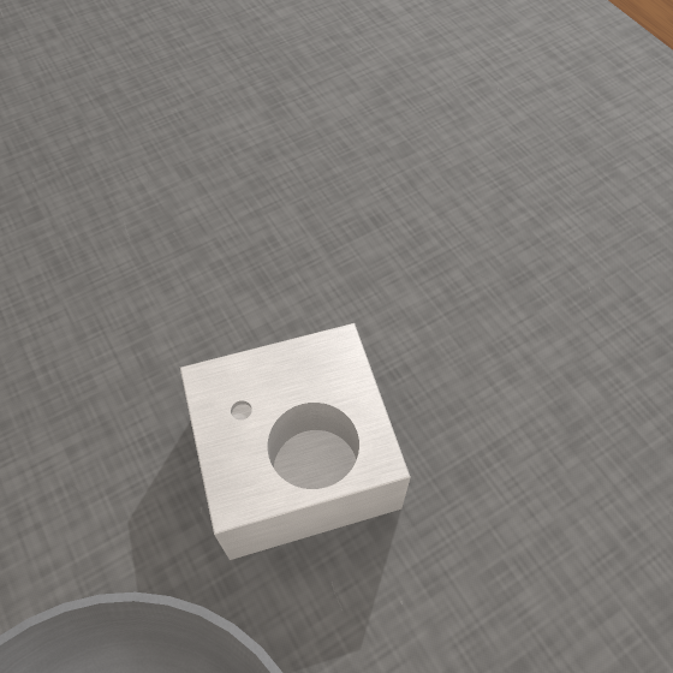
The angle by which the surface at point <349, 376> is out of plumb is 90°.
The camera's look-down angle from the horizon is 60°.
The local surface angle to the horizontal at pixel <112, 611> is 70°.
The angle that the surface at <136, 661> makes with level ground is 44°.
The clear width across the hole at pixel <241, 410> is 0.009 m.
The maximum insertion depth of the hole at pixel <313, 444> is 0.029 m.
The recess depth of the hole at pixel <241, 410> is 0.003 m.
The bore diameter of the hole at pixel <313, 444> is 0.036 m.
